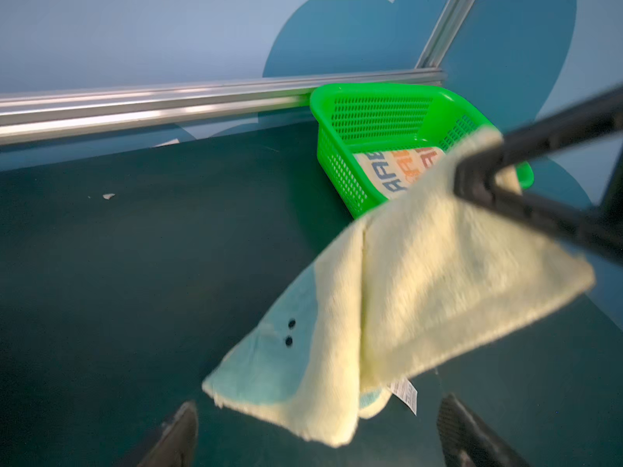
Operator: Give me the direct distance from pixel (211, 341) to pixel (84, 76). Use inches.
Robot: Roughly 12.2 inches in a straight line.
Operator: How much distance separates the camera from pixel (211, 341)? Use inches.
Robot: Approximately 10.6 inches.
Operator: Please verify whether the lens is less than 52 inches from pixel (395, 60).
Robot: Yes
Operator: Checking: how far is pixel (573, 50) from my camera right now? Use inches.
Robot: 17.9 inches, roughly.
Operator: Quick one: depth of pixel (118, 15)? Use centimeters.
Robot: 29.7 centimeters, roughly.
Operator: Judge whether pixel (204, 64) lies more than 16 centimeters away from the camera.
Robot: Yes
